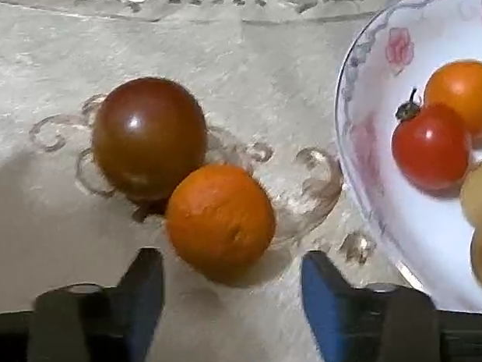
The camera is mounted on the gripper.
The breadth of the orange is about 34 millimeters.
